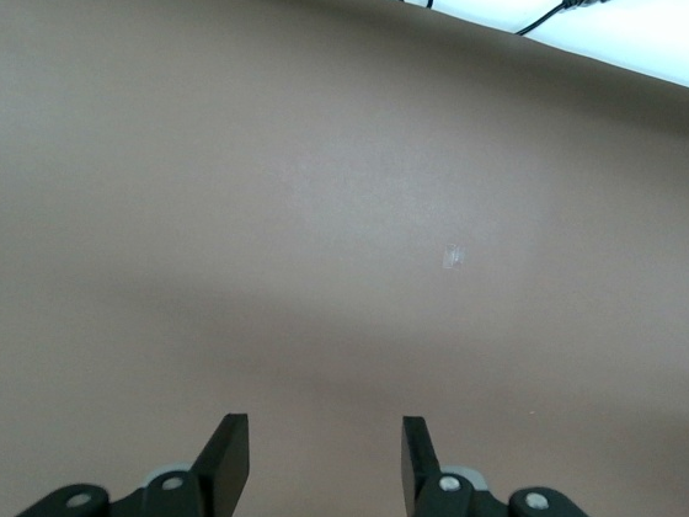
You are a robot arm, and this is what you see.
How far into the scene is pixel (x=660, y=479), counting from the camera? No need to be exact. Say it as you would aloud.
=> Sixty centimetres.
what is distance of pixel (x=450, y=134) to the camera
No need to be exact. Say it as you would aloud.
=> Fifty-eight centimetres.
Based on this photo, what's the distance between pixel (x=450, y=134) and pixel (x=100, y=419)? No need to be exact. Say it as you would aloud.
=> Fifty-six centimetres.
Let me check the distance from pixel (x=330, y=424) to pixel (x=422, y=255). No need to be exact. Say it as you would aloud.
=> Twenty-four centimetres.
From the camera, how far is pixel (x=422, y=255)? No need to be exact. Say it as you would aloud.
=> Fifty-nine centimetres.
